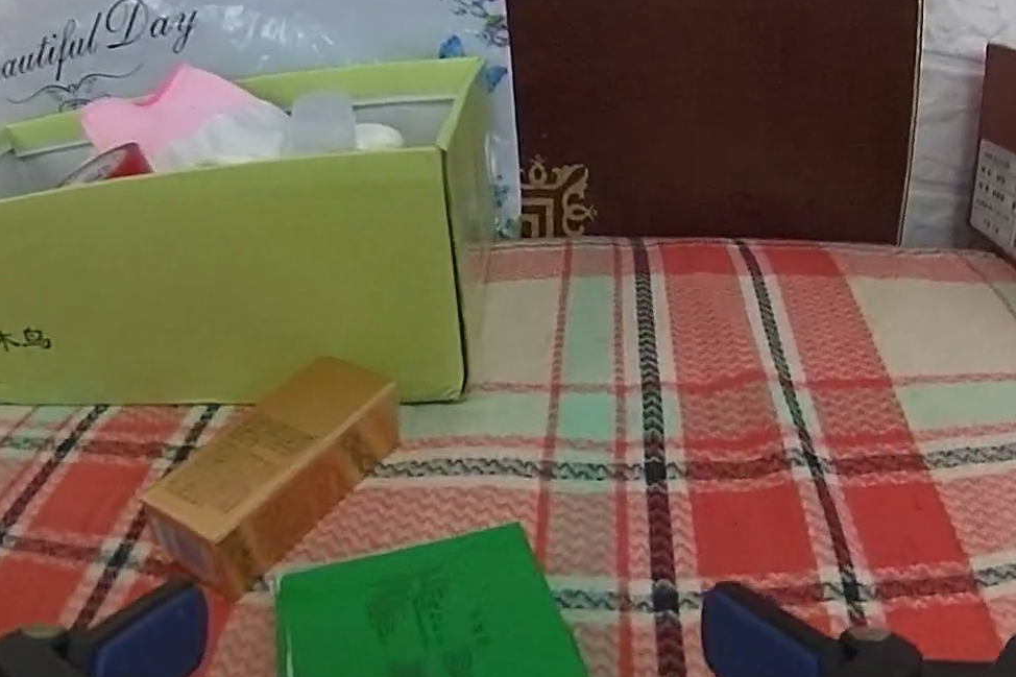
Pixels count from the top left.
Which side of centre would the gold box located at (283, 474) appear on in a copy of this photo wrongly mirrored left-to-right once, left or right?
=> right
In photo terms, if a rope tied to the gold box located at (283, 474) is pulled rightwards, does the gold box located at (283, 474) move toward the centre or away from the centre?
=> toward the centre
